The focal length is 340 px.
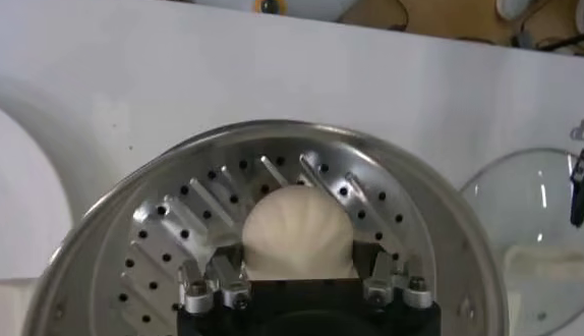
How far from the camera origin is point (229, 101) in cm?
38.7

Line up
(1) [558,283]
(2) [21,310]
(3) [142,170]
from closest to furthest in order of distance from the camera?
(3) [142,170] < (2) [21,310] < (1) [558,283]

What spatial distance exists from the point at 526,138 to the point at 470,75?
12.3 centimetres

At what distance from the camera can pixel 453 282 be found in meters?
0.249

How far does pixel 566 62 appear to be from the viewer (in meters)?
0.444

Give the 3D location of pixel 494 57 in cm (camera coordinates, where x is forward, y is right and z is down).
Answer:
(42.9, 25.9, -14.0)

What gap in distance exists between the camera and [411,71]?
0.415 m

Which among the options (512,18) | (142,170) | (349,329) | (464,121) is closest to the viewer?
(349,329)

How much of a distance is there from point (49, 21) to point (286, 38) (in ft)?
0.815

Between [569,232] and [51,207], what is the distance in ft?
2.219

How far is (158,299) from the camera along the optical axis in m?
0.258

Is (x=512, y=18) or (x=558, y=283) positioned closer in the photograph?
(x=558, y=283)

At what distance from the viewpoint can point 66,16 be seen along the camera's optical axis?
1.146 ft

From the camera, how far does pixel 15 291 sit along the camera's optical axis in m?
0.197

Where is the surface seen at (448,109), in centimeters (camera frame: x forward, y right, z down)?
(42.9, 19.9, -7.4)

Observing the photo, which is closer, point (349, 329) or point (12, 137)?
point (349, 329)

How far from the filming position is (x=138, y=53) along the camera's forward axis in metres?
0.365

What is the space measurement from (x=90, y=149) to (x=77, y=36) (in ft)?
0.391

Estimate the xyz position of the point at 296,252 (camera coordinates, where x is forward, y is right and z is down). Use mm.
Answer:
(213, 3, 54)

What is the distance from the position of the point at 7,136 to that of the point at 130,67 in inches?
5.58

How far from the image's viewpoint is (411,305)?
0.472ft

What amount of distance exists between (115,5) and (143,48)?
5.0 centimetres

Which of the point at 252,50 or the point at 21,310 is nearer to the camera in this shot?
the point at 21,310
